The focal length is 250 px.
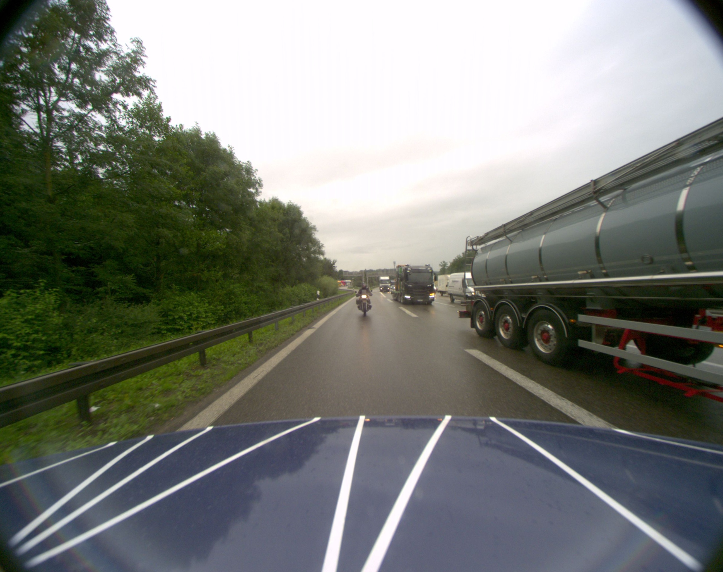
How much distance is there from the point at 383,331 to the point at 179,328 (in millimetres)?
8946

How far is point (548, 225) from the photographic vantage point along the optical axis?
5.66 meters

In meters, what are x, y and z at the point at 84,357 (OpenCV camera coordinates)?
(-7.82, 1.94, 7.14)

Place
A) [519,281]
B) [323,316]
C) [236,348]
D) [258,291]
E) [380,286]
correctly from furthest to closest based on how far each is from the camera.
[380,286], [258,291], [323,316], [236,348], [519,281]

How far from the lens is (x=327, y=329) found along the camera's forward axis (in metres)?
9.93

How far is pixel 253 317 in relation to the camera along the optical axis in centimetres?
1721

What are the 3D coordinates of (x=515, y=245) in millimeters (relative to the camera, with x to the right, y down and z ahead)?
(3780, -1070, 6276)

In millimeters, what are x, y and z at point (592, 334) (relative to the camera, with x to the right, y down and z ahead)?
(3404, 670, 3763)

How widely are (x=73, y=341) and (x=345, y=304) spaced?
57.1 feet

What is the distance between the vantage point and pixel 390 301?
2604 cm

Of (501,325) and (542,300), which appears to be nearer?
(542,300)

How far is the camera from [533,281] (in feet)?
18.1

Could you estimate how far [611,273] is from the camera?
376 centimetres

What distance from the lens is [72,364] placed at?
6676 millimetres

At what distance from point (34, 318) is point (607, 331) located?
11.6 metres

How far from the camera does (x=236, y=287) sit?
1523 centimetres

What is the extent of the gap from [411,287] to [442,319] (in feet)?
26.5

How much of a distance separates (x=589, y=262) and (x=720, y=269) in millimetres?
1491

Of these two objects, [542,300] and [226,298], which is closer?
[542,300]

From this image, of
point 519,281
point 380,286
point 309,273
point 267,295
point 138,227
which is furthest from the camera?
point 380,286

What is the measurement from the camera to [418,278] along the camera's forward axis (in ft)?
73.7

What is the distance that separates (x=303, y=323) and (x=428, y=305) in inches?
498

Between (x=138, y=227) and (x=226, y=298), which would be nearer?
(x=138, y=227)
